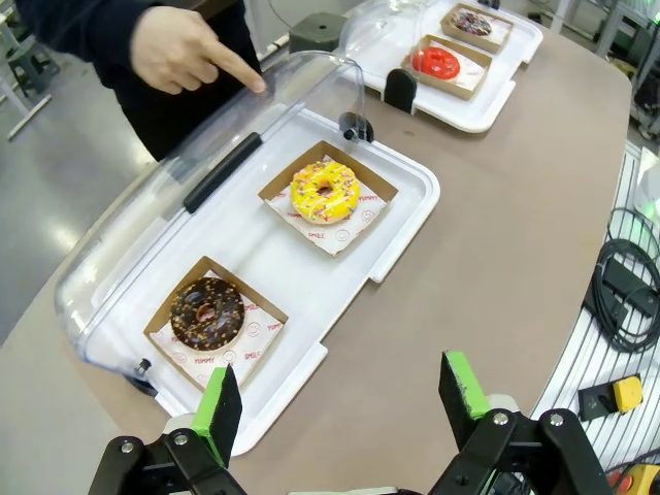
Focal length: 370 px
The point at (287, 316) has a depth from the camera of 42.2 centimeters.
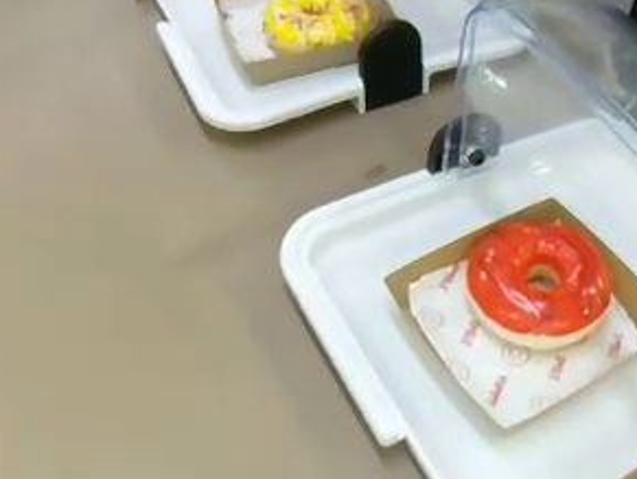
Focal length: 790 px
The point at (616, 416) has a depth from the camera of 45.1 centimeters.
